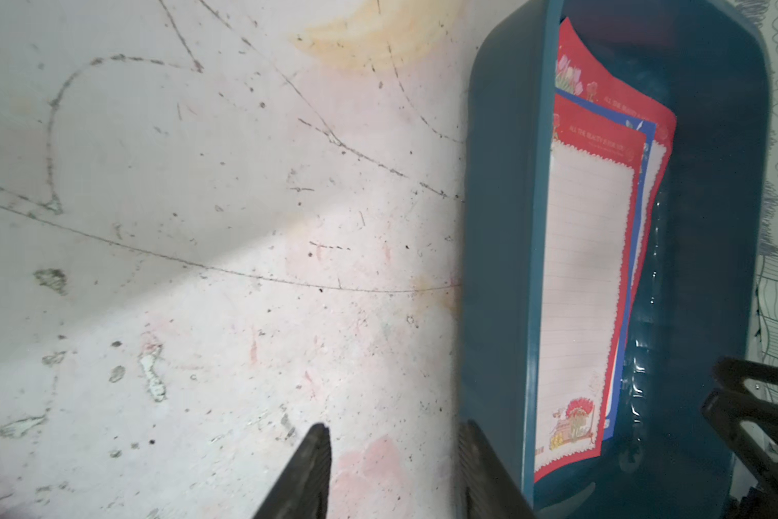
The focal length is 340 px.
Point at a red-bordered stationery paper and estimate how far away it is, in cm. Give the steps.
Position in the image: (597, 149)
Endpoints: (572, 462), (600, 116)
Apparent size = √((600 - 572)² + (462 - 116)²) = 347 px
Actual size ≈ 25.0 cm
Depth = focal length · actual size / apparent size = 340 · 25.0 / 347 = 24.5 cm
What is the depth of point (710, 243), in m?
0.278
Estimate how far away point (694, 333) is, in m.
0.287
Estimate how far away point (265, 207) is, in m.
0.157
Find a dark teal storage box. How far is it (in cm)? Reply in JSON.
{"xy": [665, 34], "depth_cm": 22.9}
